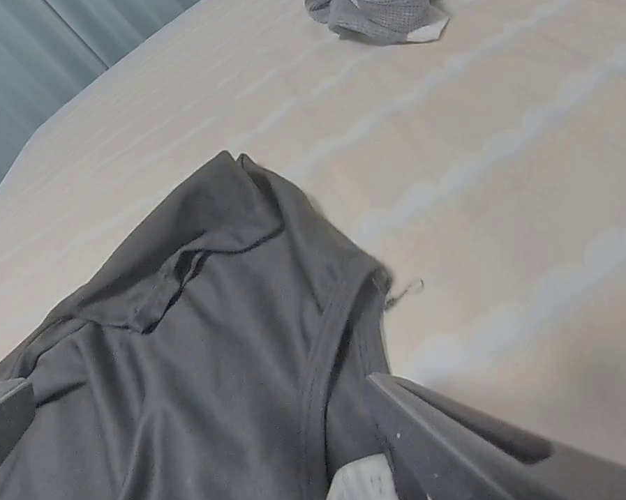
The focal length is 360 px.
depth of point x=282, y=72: 33.7cm
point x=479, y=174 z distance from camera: 18.5cm
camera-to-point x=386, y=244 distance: 18.6cm
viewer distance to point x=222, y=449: 15.1cm
